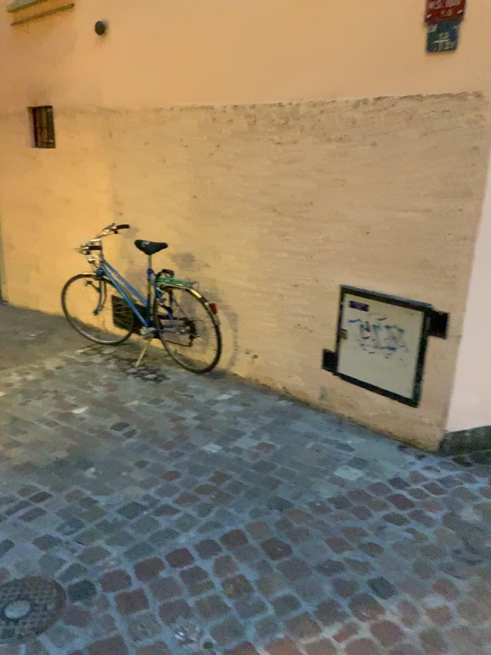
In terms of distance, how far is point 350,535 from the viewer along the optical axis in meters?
2.10

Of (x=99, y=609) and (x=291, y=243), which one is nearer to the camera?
(x=99, y=609)

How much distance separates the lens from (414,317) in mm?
2691

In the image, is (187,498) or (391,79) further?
(391,79)

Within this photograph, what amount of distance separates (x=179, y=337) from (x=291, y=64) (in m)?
2.12

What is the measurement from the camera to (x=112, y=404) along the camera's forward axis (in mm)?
3393

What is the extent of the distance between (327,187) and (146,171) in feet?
5.73

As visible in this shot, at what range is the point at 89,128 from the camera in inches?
180

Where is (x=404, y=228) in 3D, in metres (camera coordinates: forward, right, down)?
(2.64, 0.77, -0.45)

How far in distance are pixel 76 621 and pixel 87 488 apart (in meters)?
0.78

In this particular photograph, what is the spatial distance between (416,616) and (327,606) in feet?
0.92

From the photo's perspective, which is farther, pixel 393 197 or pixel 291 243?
pixel 291 243

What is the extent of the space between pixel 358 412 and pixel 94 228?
295 centimetres

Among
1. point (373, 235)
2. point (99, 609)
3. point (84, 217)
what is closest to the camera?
point (99, 609)

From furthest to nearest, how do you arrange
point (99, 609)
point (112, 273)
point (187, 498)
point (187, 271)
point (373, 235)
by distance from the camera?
point (112, 273), point (187, 271), point (373, 235), point (187, 498), point (99, 609)

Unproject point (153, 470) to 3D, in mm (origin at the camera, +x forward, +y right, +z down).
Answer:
(2557, -427, 705)

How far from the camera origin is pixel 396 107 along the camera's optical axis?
2564 millimetres

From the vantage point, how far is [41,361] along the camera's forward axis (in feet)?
14.1

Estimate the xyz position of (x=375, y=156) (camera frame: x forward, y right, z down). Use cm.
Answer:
(268, 65, -81)

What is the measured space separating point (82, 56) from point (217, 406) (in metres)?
3.17

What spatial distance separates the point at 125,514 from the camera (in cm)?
220

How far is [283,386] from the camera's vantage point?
347 cm

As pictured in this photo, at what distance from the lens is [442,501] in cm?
233
